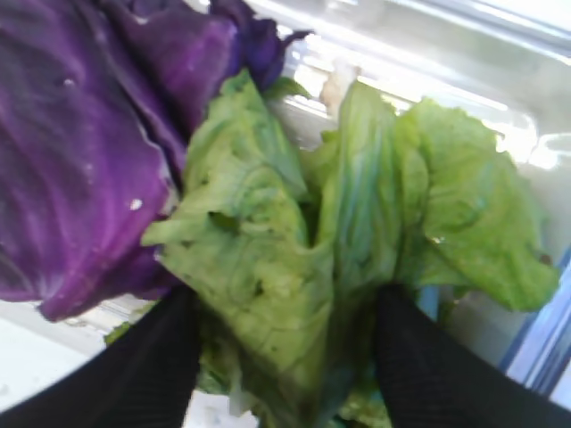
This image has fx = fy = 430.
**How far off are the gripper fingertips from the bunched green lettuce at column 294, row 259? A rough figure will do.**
approx. 3cm

